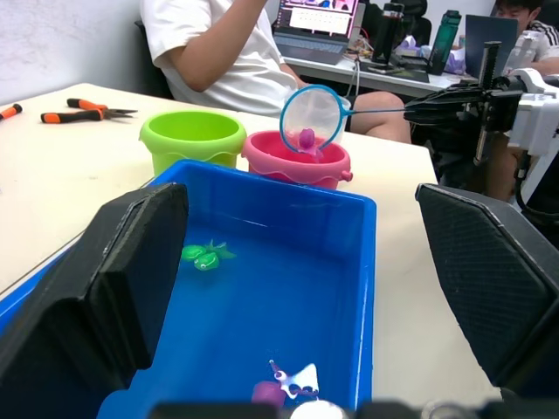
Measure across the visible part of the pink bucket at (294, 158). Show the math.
True span ≈ 10.7 cm
Edge pixels: (244, 148), (349, 170)
Span in the image = √((349 - 244)² + (170 - 148)²) = 107 px
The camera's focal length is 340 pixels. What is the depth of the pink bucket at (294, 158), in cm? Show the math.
Depth = focal length × true span / span in the image = 340 × 10.7 / 107 = 34.0 cm
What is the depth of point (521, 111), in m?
0.299
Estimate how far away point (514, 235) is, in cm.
6.3
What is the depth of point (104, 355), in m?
0.061
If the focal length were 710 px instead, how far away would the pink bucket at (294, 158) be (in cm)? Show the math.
Depth = focal length × true span / span in the image = 710 × 10.7 / 107 = 71.0 cm
